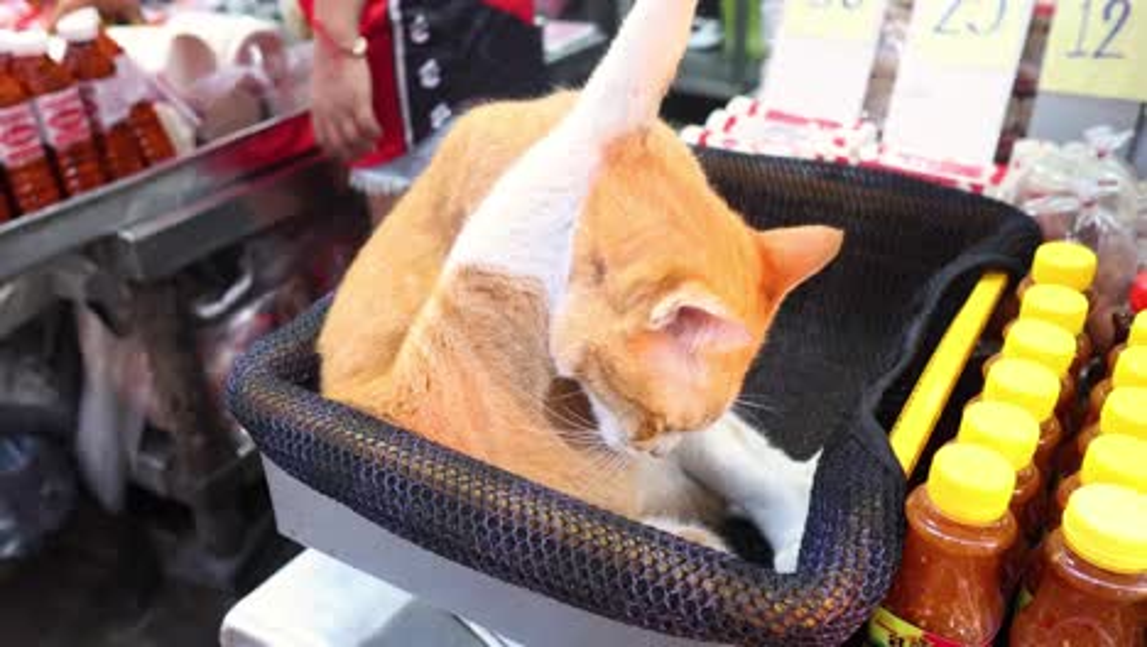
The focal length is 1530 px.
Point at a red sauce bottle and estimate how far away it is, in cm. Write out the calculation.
Pixel: (101, 94)
Edge pixels: (72, 13), (131, 175)
Size in pixels = sqrt((131 - 72)^2 + (175 - 13)^2) = 172 px
True size ≈ 14.7 cm
Depth = focal length * true size / size in pixels = 1530 * 14.7 / 172 = 130.8 cm
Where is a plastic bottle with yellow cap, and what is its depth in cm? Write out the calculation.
Pixel: (1015, 452)
Edge pixels: (981, 400), (1042, 528)
Size in pixels = sqrt((1042 - 981)^2 + (528 - 400)^2) = 142 px
True size ≈ 6.6 cm
Depth = focal length * true size / size in pixels = 1530 * 6.6 / 142 = 71.1 cm
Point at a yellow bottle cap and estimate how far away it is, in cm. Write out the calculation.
Pixel: (971, 484)
Edge pixels: (932, 459), (1006, 508)
Size in pixels = sqrt((1006 - 932)^2 + (508 - 459)^2) = 89 px
True size ≈ 3.9 cm
Depth = focal length * true size / size in pixels = 1530 * 3.9 / 89 = 67.0 cm
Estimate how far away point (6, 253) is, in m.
1.23
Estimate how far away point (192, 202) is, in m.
1.36
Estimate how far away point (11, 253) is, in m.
1.24
